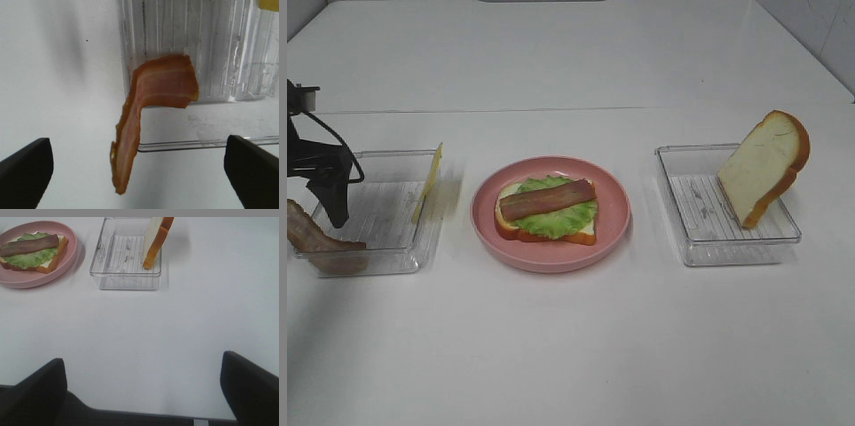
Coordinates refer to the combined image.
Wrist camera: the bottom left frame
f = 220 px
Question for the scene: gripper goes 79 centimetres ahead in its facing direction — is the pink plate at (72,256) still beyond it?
no
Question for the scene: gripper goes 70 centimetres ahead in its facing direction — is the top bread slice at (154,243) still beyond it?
no
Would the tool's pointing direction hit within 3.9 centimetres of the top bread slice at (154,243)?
no
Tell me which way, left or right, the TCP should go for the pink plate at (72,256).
left
